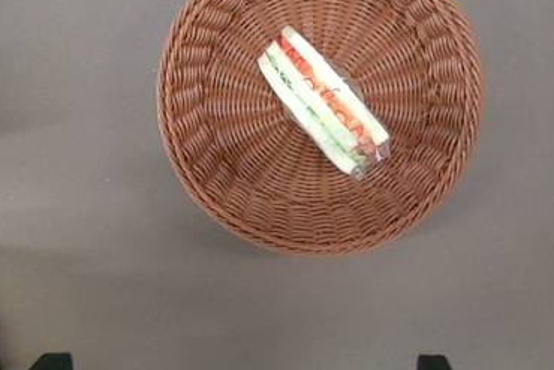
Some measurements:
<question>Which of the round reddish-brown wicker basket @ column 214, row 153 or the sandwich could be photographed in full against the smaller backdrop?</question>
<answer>the sandwich</answer>
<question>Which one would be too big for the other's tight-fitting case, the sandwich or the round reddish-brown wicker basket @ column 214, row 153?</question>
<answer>the round reddish-brown wicker basket</answer>
